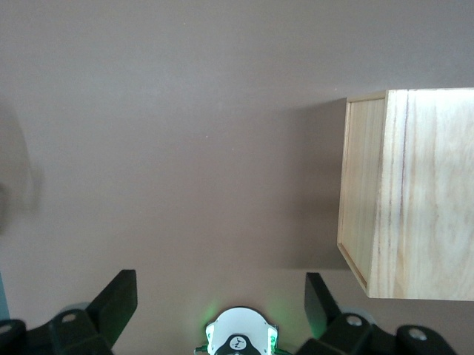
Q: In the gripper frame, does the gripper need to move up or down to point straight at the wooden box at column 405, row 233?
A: down
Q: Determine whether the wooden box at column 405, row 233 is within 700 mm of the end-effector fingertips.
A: yes
